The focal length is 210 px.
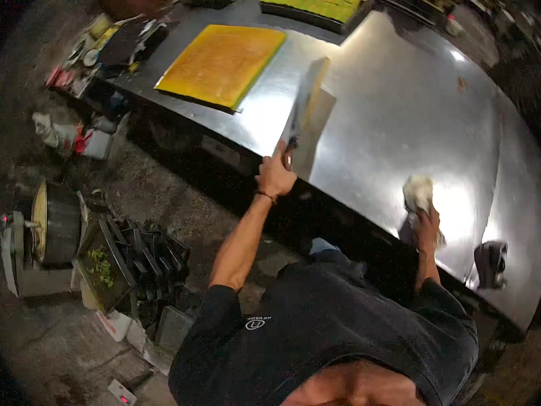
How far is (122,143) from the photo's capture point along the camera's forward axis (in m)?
1.601

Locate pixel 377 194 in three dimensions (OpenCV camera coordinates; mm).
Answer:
(322, -27, 566)

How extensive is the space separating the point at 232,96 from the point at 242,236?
1.633ft

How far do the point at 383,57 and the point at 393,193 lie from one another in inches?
23.04

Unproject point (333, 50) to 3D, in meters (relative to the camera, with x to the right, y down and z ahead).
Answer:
(0.238, -0.602, 0.627)

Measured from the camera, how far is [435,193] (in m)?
0.505

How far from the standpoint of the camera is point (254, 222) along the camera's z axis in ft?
1.416

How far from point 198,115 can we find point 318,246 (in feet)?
2.129

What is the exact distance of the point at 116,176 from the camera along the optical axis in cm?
156.5

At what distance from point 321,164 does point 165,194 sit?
1.282 m

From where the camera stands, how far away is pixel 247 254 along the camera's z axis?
41.3cm

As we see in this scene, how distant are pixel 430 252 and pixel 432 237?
2.01 inches

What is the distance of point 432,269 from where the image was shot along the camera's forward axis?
40.0 centimetres

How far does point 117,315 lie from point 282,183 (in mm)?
1699

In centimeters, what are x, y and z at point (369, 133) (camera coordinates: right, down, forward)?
(31.1, -22.2, 58.3)

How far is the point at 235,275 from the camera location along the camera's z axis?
0.384 metres

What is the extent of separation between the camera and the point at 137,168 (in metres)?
1.542

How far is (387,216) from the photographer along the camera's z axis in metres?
0.554
